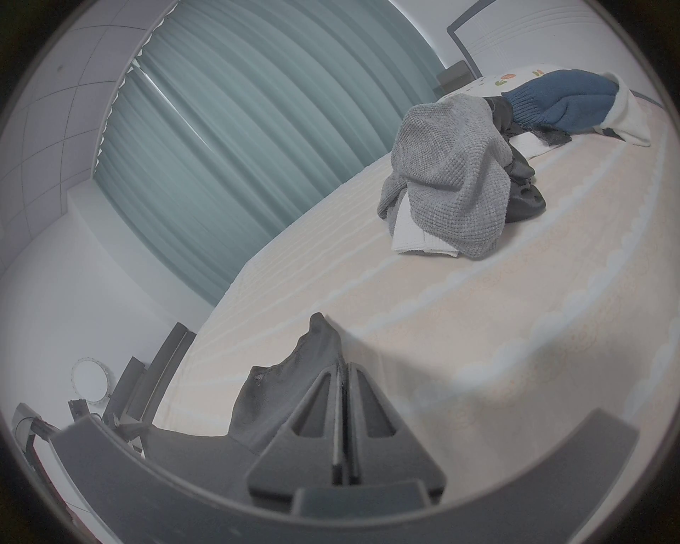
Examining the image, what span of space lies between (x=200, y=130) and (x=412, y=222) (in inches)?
67.46

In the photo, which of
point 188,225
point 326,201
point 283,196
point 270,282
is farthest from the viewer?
point 188,225

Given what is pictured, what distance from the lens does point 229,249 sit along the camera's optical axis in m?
1.631

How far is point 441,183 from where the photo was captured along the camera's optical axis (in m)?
0.137

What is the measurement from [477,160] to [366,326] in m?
0.171

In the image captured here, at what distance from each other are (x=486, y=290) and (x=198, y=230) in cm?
208.5

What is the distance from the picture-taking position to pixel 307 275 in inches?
14.15

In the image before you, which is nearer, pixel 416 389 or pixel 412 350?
pixel 416 389

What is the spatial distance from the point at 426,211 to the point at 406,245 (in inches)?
2.04

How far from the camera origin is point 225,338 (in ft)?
1.439

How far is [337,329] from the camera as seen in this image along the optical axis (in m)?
0.195

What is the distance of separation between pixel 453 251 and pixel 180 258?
2.474m

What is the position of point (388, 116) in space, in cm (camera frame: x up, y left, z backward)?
(102.3, -32.2, -95.9)

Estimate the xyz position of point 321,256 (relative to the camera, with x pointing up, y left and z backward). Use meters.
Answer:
(0.033, 0.038, -0.385)

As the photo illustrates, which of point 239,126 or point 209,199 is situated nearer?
point 239,126

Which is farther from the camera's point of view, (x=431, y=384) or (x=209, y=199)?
(x=209, y=199)

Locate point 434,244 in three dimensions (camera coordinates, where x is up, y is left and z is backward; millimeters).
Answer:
(26, -89, -160)

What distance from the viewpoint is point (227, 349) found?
37.6 centimetres

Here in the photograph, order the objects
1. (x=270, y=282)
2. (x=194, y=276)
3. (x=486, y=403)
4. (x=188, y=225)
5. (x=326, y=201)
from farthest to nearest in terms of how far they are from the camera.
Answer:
1. (x=194, y=276)
2. (x=188, y=225)
3. (x=326, y=201)
4. (x=270, y=282)
5. (x=486, y=403)

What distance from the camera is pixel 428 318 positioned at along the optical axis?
0.137 meters

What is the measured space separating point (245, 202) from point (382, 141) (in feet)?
3.722

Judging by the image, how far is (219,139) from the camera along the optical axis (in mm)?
1020

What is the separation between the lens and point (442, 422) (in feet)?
0.263
